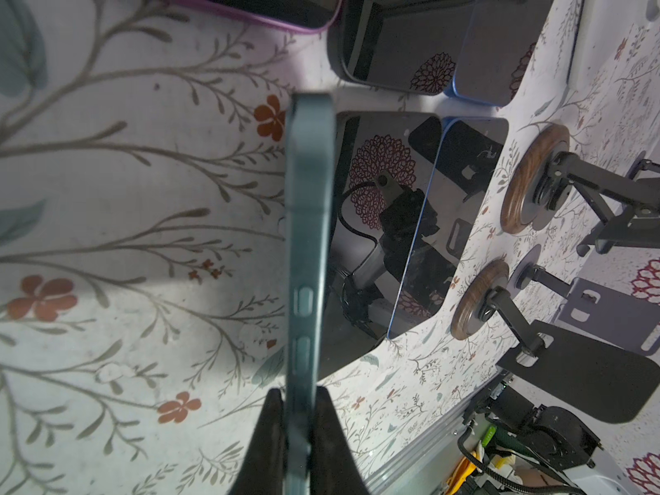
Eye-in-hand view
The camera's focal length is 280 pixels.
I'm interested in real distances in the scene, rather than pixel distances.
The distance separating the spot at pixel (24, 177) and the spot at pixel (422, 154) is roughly 15.2 centimeters.
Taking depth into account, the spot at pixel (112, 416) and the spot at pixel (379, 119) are 15.7 centimeters apart.
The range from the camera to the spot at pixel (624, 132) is 41.6 centimeters.
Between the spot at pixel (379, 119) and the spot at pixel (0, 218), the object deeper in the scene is the spot at pixel (379, 119).
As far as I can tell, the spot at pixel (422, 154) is 14.6 centimeters from the camera.
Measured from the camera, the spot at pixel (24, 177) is 6.2 centimeters away.
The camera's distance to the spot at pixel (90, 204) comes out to 7.3 centimeters.
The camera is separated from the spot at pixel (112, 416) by 10.3 centimeters.
